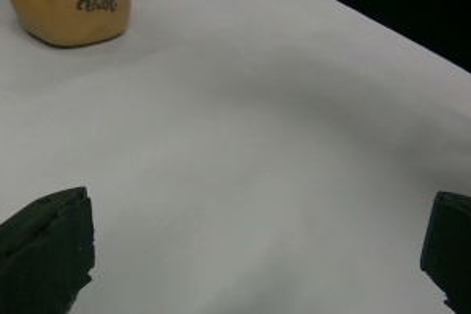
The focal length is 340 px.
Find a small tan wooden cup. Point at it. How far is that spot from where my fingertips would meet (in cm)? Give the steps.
Where the fingertips would meet: pixel (256, 210), depth ≈ 11.2 cm
Small tan wooden cup: pixel (67, 22), depth ≈ 23.2 cm
Forward = object depth - fingertip depth = 23.2 - 11.2 = 12.0 cm
Right of the fingertips ≈ -11.7 cm
Down from the fingertips ≈ -12.0 cm
Total distance = √(forward² + right² + down²) = √(12.0² + (-11.7)² + (-12.0)²) = 20.6 cm
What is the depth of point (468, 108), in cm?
35.7
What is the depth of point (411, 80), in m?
0.365
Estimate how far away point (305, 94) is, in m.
0.291
